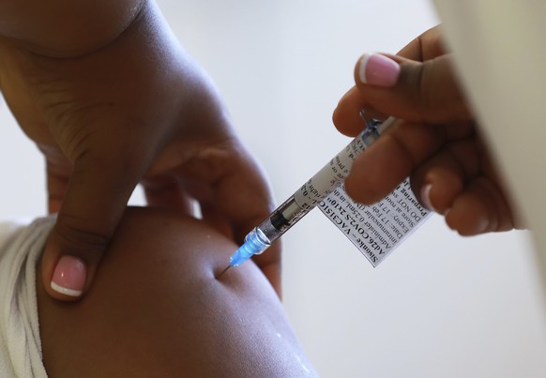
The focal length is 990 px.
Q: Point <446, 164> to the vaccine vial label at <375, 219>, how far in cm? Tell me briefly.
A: Roughly 5.1 cm in a straight line.
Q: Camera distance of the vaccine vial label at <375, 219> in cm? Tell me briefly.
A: The vaccine vial label at <375, 219> sits about 39.3 cm away.
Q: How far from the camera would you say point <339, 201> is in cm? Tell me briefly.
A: About 39.4 cm from the camera.
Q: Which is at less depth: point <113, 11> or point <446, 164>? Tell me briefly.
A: That would be point <446, 164>.
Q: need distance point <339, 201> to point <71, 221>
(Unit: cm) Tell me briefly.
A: Close to 11.7 cm.
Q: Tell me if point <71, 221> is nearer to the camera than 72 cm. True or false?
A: True.
